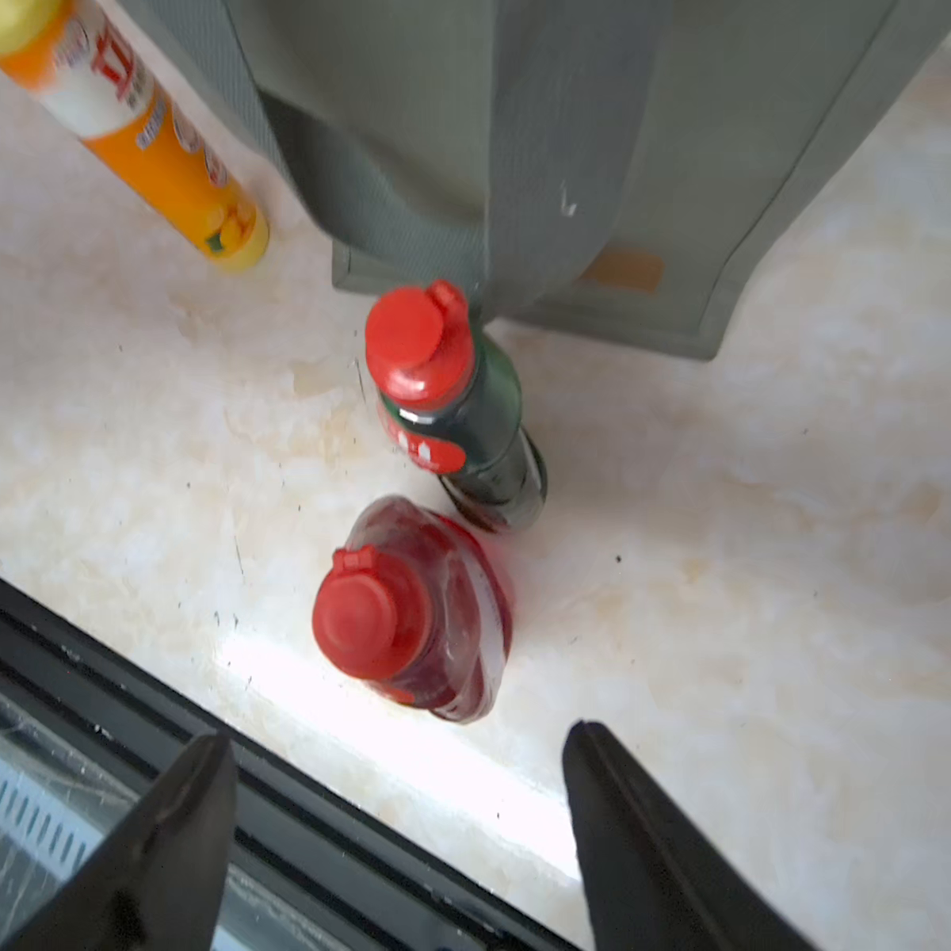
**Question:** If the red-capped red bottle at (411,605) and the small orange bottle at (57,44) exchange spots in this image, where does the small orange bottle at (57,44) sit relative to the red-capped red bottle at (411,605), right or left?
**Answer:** right

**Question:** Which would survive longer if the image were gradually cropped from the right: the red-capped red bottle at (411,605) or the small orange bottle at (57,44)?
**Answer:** the small orange bottle

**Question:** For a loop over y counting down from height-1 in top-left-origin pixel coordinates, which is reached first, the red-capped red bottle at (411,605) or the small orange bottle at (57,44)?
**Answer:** the red-capped red bottle

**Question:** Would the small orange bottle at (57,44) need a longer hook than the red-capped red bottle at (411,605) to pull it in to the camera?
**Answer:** yes

